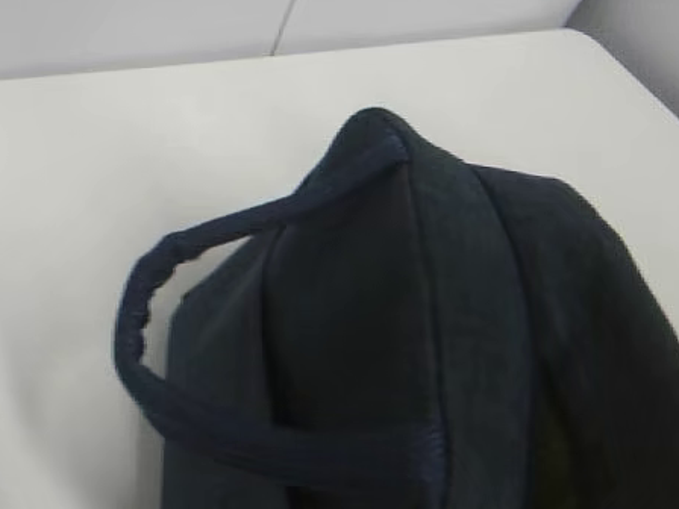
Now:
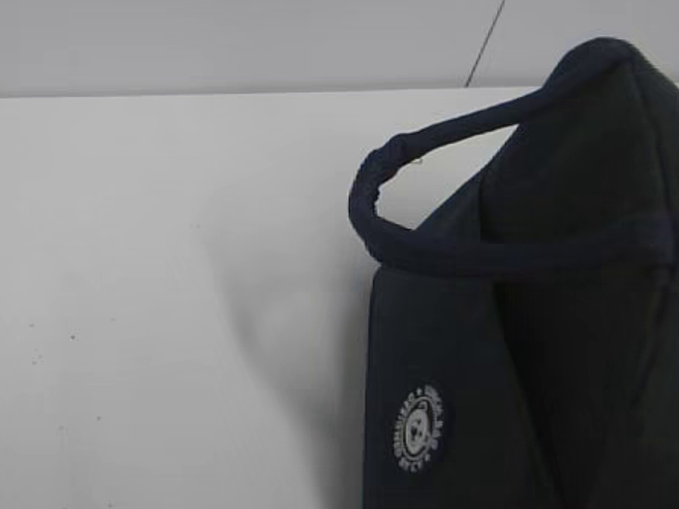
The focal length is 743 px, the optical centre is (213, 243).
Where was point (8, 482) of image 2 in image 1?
out of view
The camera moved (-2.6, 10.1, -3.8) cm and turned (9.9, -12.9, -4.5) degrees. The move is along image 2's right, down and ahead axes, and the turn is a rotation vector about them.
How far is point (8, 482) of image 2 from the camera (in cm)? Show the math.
In image 1: out of view, so can't triangulate
Estimated depth ≈ 24.2 cm
